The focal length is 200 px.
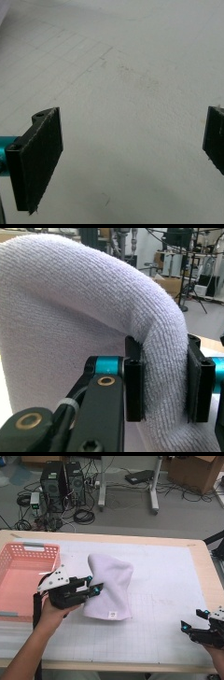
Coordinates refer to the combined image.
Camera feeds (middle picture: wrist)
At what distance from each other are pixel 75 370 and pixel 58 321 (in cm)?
2.6

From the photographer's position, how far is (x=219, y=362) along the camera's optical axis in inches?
3.05

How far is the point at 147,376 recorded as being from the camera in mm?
81

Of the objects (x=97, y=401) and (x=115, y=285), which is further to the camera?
(x=115, y=285)

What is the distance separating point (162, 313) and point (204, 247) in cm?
424.5

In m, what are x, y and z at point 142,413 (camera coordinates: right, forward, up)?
(0.013, 0.082, -0.030)

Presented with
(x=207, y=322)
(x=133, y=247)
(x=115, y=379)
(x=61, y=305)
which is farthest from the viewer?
(x=133, y=247)

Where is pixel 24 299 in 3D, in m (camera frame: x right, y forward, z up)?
(-0.038, 0.097, 0.018)

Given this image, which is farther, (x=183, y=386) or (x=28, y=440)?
(x=183, y=386)

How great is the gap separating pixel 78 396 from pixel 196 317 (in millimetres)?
2617

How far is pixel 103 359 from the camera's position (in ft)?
0.277

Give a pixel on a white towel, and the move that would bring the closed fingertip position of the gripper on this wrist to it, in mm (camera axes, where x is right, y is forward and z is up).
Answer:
(74,321), offset (-43, -13, 16)

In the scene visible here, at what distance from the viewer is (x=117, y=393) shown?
0.212 ft

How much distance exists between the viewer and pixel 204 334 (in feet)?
6.592

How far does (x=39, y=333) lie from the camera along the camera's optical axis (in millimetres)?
101

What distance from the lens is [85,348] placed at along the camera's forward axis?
101mm

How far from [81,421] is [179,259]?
4166 millimetres

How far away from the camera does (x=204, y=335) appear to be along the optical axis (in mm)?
1978
